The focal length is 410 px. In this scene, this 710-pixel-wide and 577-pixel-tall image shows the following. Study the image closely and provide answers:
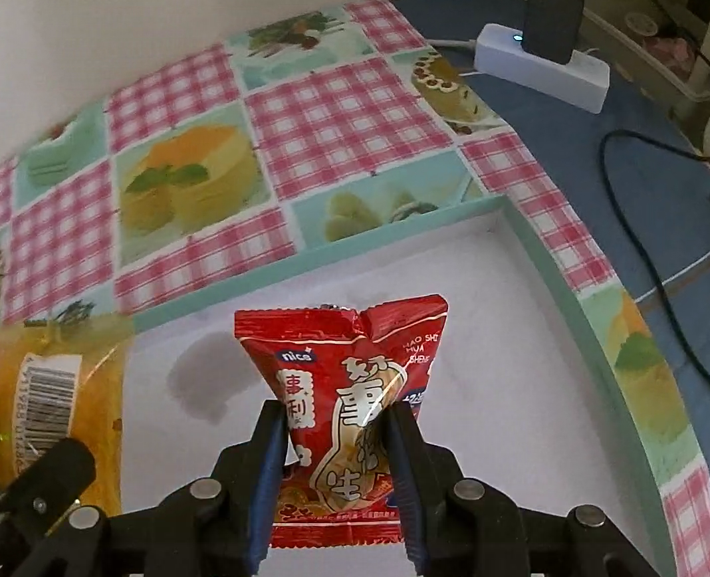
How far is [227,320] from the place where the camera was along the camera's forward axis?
0.681 ft

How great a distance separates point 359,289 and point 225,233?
0.094 meters

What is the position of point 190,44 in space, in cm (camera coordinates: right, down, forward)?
(-16.0, -24.7, 33.1)

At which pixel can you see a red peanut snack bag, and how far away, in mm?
(345, 388), 108 mm

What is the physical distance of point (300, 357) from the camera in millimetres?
112

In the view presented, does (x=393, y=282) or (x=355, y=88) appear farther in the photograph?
(x=355, y=88)

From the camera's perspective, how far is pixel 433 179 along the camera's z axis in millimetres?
244

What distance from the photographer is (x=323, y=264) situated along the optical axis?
0.665 feet

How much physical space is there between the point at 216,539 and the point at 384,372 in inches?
2.60

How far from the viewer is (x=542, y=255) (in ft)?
0.614

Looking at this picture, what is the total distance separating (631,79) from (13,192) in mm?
605

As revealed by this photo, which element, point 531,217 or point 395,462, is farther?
point 531,217

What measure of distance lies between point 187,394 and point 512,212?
0.193m

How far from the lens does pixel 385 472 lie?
0.108m

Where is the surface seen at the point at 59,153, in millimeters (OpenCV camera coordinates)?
(-270, -129, 291)

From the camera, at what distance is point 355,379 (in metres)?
0.110

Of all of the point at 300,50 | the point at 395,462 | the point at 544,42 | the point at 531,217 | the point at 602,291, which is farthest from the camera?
the point at 300,50

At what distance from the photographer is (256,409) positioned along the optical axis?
0.621ft

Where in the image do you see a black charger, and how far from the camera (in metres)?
(551, 54), 0.254 metres
